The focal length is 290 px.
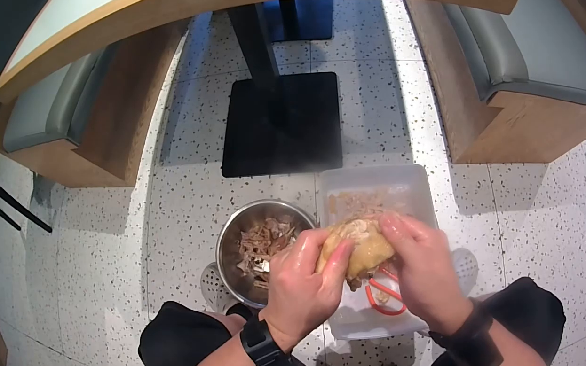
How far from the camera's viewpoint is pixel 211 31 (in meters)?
1.17

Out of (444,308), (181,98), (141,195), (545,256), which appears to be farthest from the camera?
(181,98)

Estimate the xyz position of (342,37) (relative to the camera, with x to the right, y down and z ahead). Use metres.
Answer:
(0.180, -0.589, 1.045)

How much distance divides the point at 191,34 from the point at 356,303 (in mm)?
1302

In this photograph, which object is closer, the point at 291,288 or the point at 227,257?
the point at 291,288

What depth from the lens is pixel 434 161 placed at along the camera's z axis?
2.762ft

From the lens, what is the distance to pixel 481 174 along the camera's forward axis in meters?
0.80

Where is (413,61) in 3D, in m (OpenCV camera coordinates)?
(0.445, -0.473, 0.966)

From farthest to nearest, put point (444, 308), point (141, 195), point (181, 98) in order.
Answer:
1. point (181, 98)
2. point (141, 195)
3. point (444, 308)

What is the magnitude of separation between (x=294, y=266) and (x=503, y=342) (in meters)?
0.25

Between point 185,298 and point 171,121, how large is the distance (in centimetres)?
64.5

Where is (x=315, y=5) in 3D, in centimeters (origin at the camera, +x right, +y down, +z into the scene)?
(7.2, -80.5, 112.9)

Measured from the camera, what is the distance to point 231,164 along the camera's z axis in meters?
0.92

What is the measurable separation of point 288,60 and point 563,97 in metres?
0.92

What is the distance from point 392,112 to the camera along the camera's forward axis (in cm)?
91.7

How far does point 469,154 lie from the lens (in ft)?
2.50

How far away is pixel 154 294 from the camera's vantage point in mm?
835

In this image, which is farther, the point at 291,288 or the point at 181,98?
the point at 181,98

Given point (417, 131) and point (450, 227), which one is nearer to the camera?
point (450, 227)

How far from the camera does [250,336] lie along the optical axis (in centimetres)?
27.9

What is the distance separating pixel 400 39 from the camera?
1.01m

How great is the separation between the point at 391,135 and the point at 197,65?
838mm

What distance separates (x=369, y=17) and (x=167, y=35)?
2.845 feet
